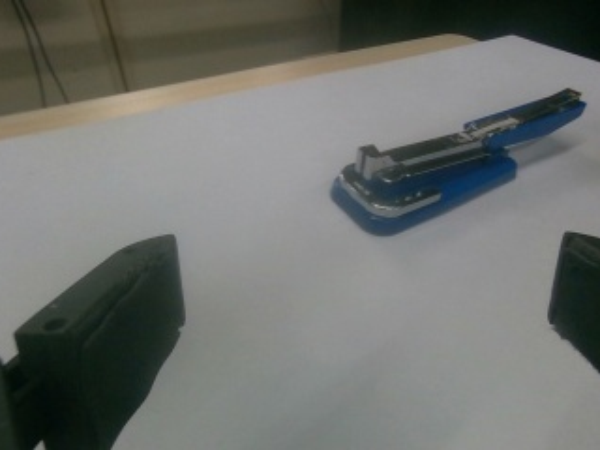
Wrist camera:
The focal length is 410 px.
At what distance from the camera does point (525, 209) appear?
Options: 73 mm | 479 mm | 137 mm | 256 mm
256 mm
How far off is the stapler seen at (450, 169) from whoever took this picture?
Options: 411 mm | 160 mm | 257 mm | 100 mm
257 mm
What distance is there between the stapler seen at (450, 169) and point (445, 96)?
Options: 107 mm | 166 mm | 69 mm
166 mm
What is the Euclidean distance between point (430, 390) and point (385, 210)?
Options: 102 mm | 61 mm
102 mm
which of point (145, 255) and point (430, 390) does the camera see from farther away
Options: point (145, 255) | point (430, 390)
point (430, 390)
